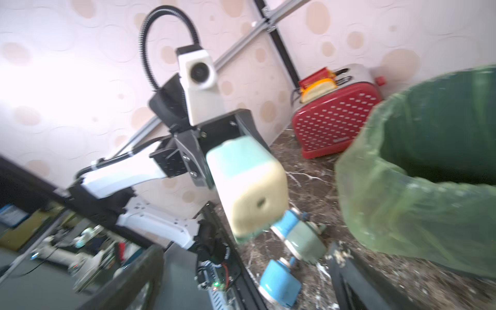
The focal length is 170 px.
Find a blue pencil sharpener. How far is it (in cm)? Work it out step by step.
Position in the image: (279, 287)
Opposite edges: (263, 273), (299, 291)
Span in the image = sqrt((299 - 263)^2 + (291 - 273)^2) = 40 px
True span ≈ 9.0 cm
Depth = focal length * true span / span in the image = 170 * 9.0 / 40 = 38.2 cm
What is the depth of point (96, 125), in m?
0.605
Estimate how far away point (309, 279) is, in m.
0.405
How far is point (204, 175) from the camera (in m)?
0.161
